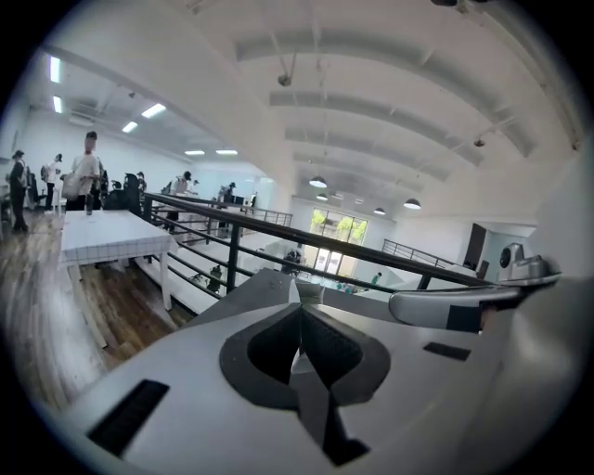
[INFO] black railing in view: Yes
